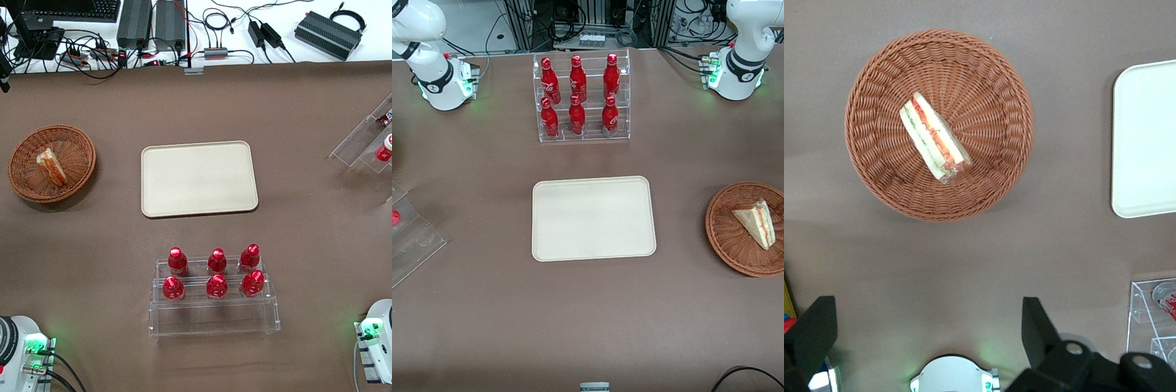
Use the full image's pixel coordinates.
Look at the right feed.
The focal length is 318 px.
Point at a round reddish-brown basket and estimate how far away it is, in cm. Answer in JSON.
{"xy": [990, 86], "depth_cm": 50.7}
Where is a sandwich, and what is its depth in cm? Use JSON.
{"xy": [934, 137], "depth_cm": 45.0}
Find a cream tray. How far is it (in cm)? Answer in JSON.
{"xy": [1165, 138], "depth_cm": 54.6}
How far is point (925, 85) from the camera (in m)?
0.51
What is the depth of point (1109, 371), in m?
0.10
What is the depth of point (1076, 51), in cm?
50.2
